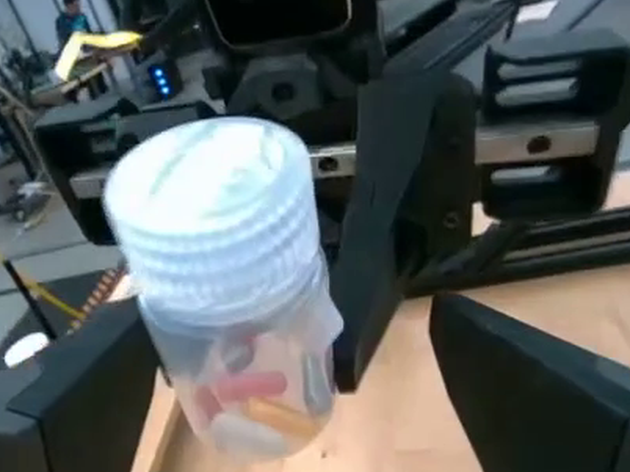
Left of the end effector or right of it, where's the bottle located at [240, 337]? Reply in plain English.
Compared with the jaws, the bottle located at [240, 337] is off to the left.
